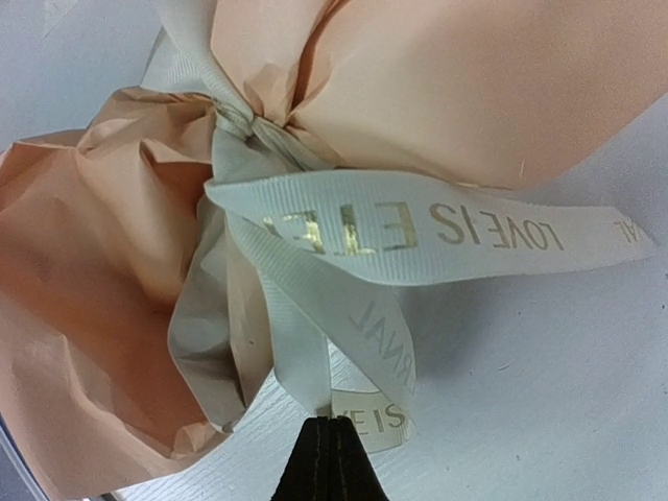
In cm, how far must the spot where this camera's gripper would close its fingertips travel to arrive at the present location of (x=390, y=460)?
5.9

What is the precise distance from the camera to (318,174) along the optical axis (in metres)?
0.066

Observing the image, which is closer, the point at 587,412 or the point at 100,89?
the point at 587,412

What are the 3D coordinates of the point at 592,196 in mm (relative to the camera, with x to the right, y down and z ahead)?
(104, -21, 113)

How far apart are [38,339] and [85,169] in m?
0.051

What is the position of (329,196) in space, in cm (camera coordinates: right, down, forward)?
(0.1, -1.0, 6.5)

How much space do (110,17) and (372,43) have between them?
0.204 m

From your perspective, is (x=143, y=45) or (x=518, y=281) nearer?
(x=518, y=281)

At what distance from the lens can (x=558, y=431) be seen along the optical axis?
0.382 ft

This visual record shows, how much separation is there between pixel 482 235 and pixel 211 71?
0.236 ft

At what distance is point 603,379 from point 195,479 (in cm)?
20.1

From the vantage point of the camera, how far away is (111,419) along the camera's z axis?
7.1 centimetres

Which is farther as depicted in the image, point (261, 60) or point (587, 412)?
point (587, 412)

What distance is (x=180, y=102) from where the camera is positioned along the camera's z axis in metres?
0.082

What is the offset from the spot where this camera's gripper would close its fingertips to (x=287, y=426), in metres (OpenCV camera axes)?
(-0.019, 0.024, 0.048)

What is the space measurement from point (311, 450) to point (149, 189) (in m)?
0.073

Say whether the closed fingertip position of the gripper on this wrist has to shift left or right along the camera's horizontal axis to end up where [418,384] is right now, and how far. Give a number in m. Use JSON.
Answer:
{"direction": "right", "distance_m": 0.033}

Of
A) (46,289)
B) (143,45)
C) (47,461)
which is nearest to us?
(47,461)

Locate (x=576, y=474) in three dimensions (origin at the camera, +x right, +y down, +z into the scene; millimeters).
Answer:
(113, 101, 113)

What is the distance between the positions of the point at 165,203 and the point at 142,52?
0.441 ft

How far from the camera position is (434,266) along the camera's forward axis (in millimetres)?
66

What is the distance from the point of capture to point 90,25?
170 millimetres

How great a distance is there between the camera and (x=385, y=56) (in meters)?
0.069

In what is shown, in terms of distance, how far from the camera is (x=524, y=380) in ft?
0.395

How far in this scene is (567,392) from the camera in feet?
0.380

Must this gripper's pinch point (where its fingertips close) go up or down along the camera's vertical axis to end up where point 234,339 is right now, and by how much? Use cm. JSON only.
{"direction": "up", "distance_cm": 3.0}

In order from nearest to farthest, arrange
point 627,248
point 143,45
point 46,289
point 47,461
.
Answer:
point 47,461, point 46,289, point 627,248, point 143,45
